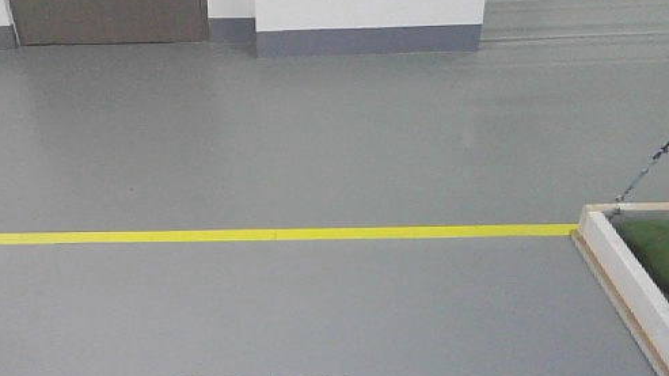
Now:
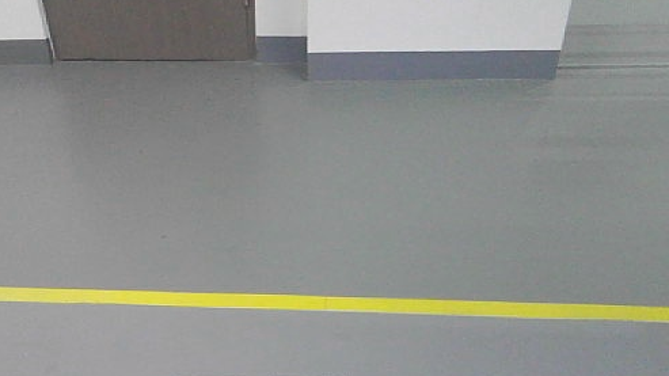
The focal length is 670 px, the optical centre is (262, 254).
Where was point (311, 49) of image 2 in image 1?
[259, 29]
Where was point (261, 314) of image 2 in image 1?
[221, 244]
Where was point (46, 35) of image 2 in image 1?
[10, 22]
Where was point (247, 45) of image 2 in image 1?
[200, 27]
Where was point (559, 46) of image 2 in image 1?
[481, 21]
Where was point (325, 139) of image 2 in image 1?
[274, 105]
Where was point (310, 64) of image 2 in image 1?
[258, 42]
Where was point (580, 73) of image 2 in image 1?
[500, 45]
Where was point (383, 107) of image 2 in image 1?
[326, 78]
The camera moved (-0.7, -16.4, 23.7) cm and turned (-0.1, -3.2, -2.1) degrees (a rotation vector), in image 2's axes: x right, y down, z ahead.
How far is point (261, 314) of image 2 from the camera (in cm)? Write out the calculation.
Same point in image 1: (221, 244)
Lens distortion: small
Without the rotation = (221, 244) rotated by (0.1, 3.2, 2.1) degrees = (259, 242)
Shift in y = 242 - 314 = -72 px
Pixels from centre = 242 - 254 = -12 px
Depth = (focal length * move down - pixels from centre * move ahead) / shift = (670 * (-16.4) - (-12) * 23.7) / (-72) = (-10988 - (-284.4)) / (-72) = -10703.6 / (-72) = 148.7 cm
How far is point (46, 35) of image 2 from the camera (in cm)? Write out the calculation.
Same point in image 1: (10, 22)
Lens distortion: small
Without the rotation = (10, 22) rotated by (0.1, 3.2, 2.1) degrees = (60, 17)
Shift in y = 17 - 35 = -18 px
Pixels from centre = 17 - 254 = -237 px
Depth = (focal length * move down - pixels from centre * move ahead) / shift = (670 * (-16.4) - (-237) * 23.7) / (-18) = (-10988 - (-5616.9)) / (-18) = -5371.1 / (-18) = 298.4 cm
